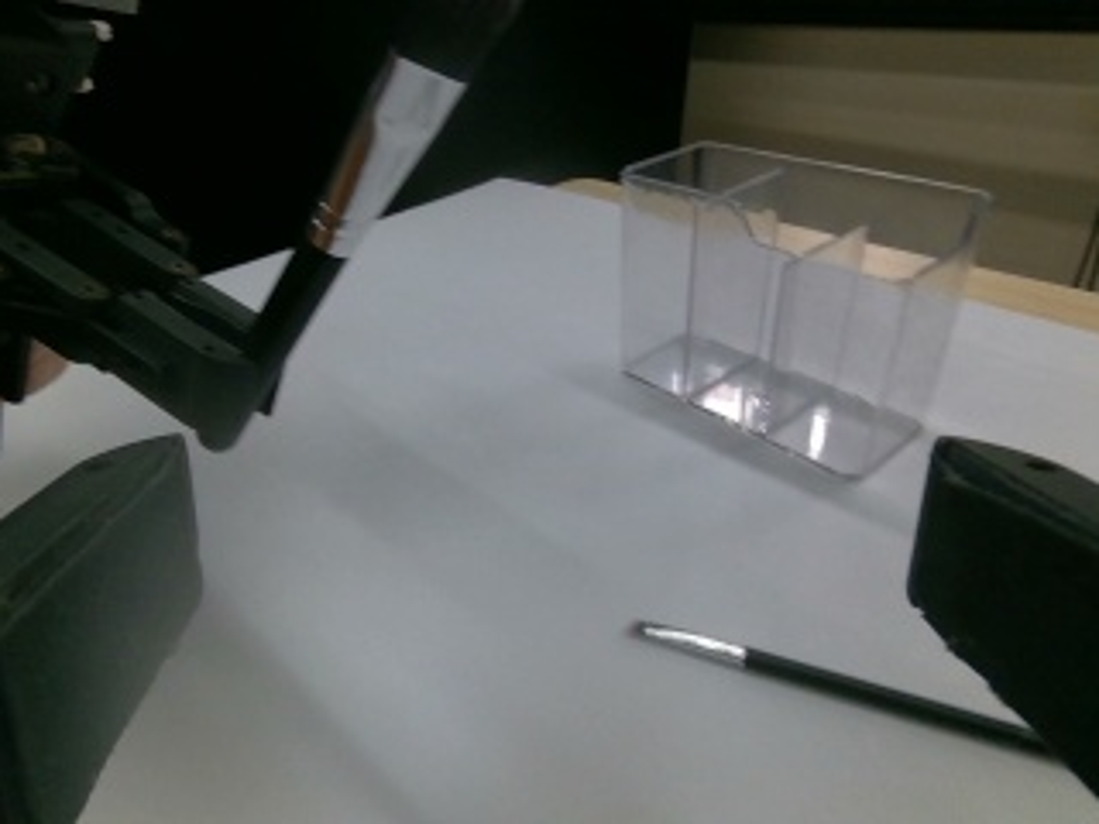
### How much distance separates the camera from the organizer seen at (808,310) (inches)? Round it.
11 inches from the camera.

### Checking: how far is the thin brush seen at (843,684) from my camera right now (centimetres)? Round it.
Looks like 21 centimetres.

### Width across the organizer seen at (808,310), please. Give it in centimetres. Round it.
About 13 centimetres, judging by the image.

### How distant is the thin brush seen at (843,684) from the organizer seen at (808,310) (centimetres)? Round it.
Just about 13 centimetres.

